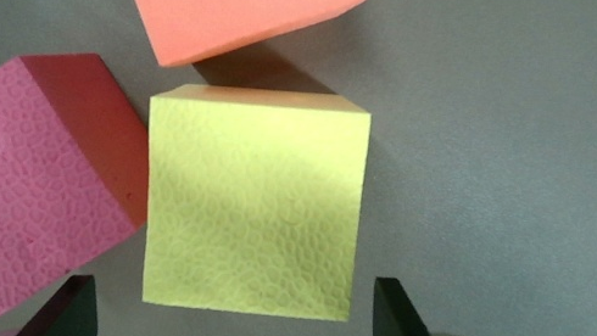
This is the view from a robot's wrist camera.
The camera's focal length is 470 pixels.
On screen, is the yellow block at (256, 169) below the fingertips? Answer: No.
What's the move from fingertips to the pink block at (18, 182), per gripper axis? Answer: Left: 60 mm, up: 49 mm and back: 26 mm.
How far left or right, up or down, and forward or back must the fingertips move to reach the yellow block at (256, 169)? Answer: Right: 8 mm, up: 53 mm and back: 30 mm.
